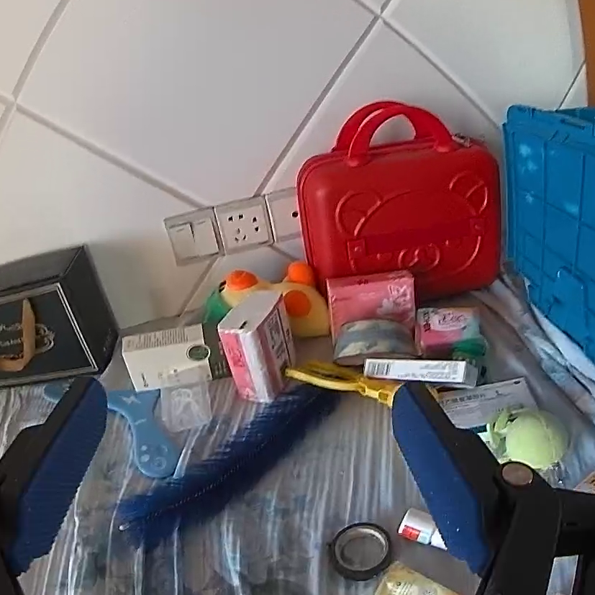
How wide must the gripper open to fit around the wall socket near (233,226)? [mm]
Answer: 82
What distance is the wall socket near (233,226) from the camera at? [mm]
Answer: 717
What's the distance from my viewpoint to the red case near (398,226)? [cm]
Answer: 57.4
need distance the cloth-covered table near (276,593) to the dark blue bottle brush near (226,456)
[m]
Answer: 0.166
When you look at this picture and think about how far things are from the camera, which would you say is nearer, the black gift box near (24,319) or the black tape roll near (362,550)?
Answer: black tape roll
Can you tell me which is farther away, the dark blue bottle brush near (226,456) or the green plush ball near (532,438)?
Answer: dark blue bottle brush
